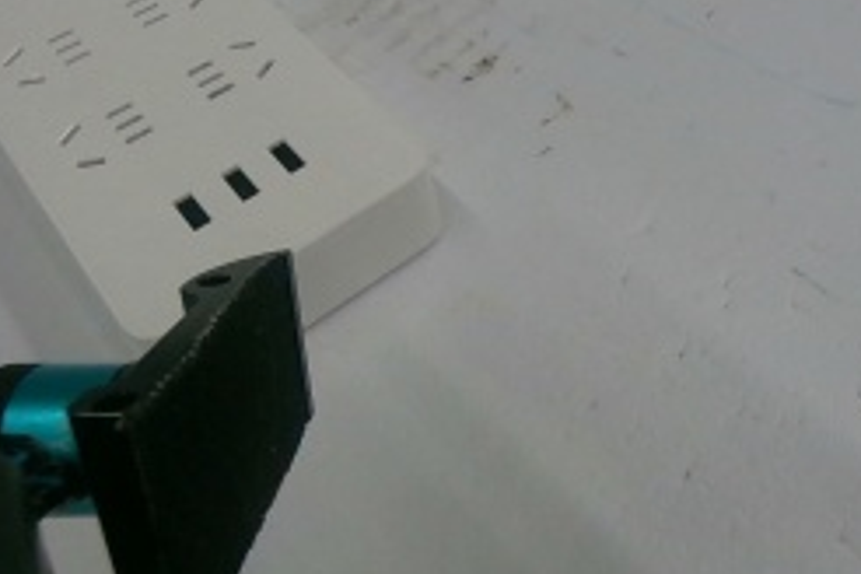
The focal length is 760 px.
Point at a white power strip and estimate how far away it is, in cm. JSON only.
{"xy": [204, 152], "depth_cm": 20.1}
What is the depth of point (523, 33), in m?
0.27
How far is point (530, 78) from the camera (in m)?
0.26
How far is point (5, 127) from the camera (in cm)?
20.9
